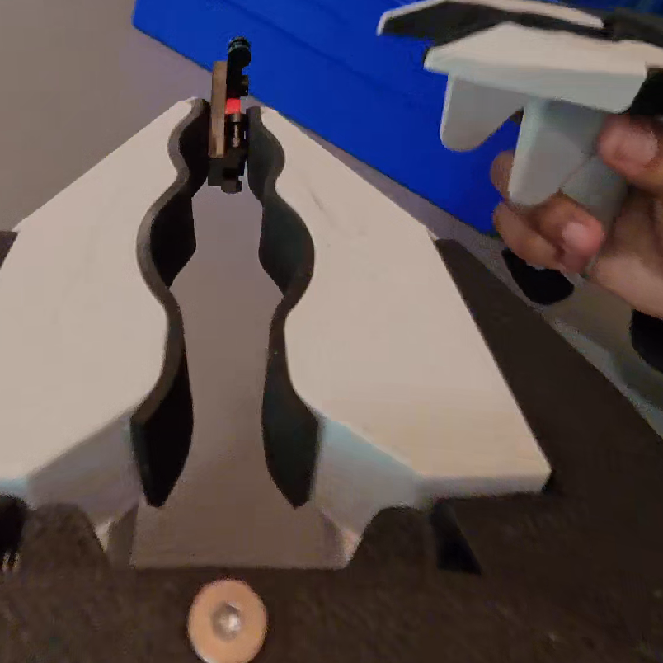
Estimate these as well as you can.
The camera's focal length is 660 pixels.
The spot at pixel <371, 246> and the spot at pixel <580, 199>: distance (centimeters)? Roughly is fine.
approximately 21 cm
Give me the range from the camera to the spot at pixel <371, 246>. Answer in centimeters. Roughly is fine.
approximately 9 cm
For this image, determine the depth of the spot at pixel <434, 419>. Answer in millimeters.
approximately 76 mm
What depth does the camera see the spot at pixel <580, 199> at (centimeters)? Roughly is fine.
approximately 27 cm
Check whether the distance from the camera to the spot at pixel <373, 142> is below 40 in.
yes
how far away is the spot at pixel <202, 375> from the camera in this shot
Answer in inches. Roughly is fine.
approximately 10 in
